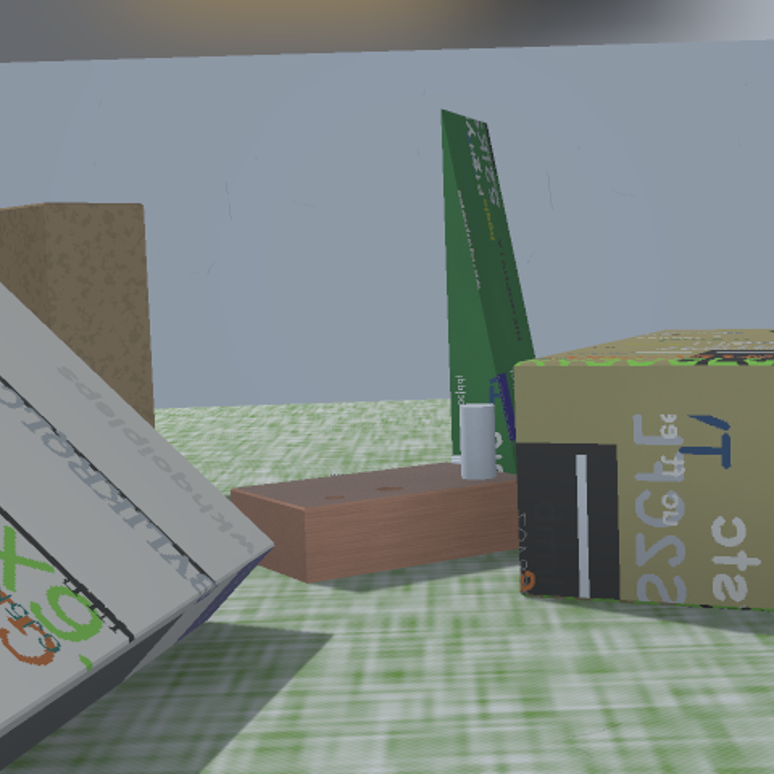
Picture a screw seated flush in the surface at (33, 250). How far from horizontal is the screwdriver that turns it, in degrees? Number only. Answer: 0
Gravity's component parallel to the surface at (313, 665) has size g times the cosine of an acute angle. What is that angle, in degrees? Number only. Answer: 90
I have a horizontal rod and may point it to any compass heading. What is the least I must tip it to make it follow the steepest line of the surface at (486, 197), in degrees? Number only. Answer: 80
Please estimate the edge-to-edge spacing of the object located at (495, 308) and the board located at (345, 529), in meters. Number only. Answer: 0.076
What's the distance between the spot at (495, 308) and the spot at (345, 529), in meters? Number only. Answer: 0.166
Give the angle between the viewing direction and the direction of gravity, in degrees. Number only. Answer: 85
